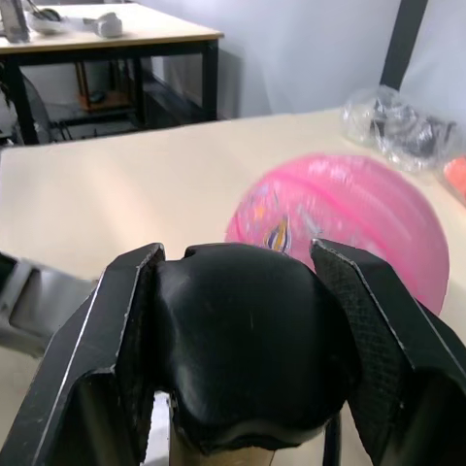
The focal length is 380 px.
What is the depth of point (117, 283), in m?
0.073
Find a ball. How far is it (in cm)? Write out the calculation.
Pixel: (348, 199)
Opposite edges: (255, 184), (447, 252)
Span in the image = sqrt((447 - 255)^2 + (252 - 184)^2) = 204 px
Actual span ≈ 14.4 cm
Depth = focal length * actual span / span in the image = 380 * 14.4 / 204 = 26.8 cm
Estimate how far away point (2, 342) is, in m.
0.259
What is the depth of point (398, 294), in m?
0.067
